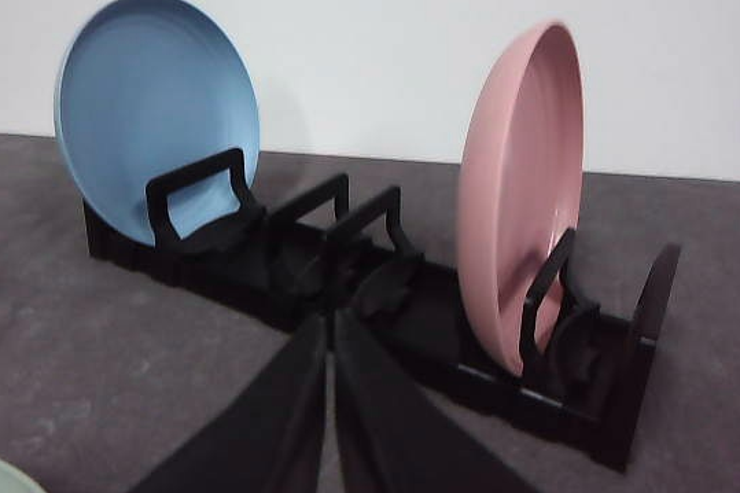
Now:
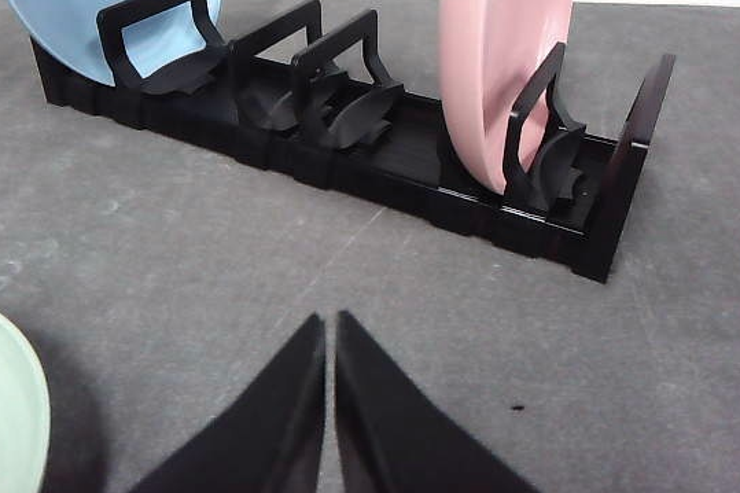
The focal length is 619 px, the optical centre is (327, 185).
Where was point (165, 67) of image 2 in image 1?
[201, 228]
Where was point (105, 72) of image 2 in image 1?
[147, 234]
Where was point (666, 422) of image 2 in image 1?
out of view
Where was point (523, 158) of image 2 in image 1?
[540, 337]
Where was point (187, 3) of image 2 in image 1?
[226, 170]
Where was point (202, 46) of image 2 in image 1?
[237, 207]
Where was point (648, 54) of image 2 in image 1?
[659, 228]
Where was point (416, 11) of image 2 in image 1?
[436, 175]
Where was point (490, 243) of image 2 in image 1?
[510, 425]
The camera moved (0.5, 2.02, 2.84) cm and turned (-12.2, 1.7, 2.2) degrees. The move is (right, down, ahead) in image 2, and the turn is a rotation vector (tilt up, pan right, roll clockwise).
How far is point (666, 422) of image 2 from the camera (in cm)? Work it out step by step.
Match in image 1: out of view, so can't triangulate
Depth by eye ≈ 24.2 cm
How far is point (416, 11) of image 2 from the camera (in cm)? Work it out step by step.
Match in image 1: (436, 175)
Lens distortion: small
Corrected for the turn = (436, 175) rotated by (12.2, -1.7, -2.2) degrees = (417, 37)
Disparity in y = 37 − 11 = 26 px
Pixels from centre = 37 − 185 = -148 px
Depth = (focal length × move down − pixels from centre × move ahead) / disparity = (619 × 2.02 − (-148) × 2.84) / 26 = (1250.38 − (-420.32)) / 26 = 1670.7 / 26 = 64.3 cm
